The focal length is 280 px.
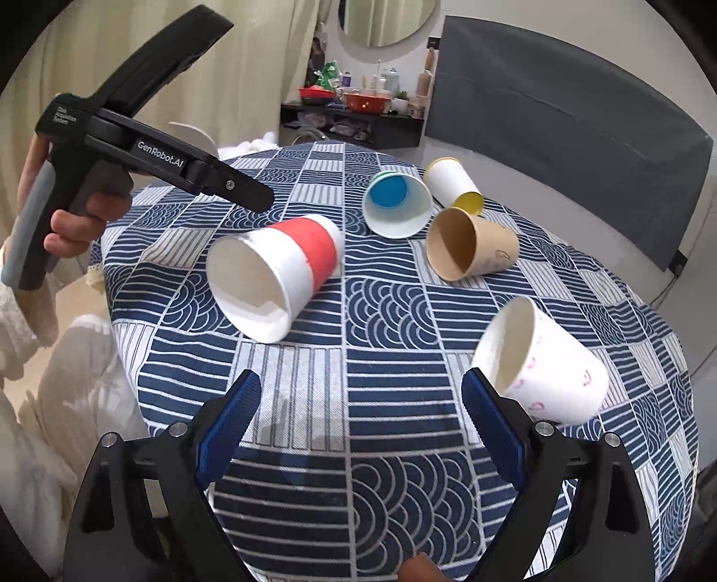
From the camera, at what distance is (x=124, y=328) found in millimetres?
164

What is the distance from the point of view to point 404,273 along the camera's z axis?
0.258m

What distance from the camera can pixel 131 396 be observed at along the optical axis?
0.130 metres

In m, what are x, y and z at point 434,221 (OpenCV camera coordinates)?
(0.078, -0.077, 0.261)

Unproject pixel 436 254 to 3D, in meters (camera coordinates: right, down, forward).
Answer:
(0.083, -0.046, 0.278)

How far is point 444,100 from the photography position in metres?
0.876

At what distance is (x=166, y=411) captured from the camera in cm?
13.2

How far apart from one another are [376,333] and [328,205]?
21.2cm

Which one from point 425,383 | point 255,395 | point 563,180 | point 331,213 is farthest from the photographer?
point 563,180

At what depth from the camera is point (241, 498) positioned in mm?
106

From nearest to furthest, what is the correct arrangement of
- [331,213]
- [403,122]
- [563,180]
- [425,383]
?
1. [425,383]
2. [331,213]
3. [563,180]
4. [403,122]

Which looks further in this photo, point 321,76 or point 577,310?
point 321,76

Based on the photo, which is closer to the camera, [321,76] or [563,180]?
[563,180]

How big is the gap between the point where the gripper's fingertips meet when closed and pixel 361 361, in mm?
54

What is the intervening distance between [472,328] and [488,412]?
141 millimetres

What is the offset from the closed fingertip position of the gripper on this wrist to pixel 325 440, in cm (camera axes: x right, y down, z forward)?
(-1.9, 4.3, 1.1)

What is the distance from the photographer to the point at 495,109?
0.753 metres

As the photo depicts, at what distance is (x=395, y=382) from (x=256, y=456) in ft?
0.323

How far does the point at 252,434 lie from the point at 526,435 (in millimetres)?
136

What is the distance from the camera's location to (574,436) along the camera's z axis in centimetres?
14.4

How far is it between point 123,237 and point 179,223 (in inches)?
3.26

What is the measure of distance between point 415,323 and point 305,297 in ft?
0.303

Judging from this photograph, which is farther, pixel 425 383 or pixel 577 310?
pixel 577 310

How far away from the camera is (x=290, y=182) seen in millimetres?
399

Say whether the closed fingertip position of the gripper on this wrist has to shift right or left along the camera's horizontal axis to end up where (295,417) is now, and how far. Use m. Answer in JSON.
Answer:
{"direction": "left", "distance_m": 0.037}

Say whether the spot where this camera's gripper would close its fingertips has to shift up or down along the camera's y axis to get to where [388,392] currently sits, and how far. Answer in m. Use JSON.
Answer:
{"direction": "down", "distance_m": 0.023}

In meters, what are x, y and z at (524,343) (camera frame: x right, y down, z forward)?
(0.107, 0.029, 0.152)
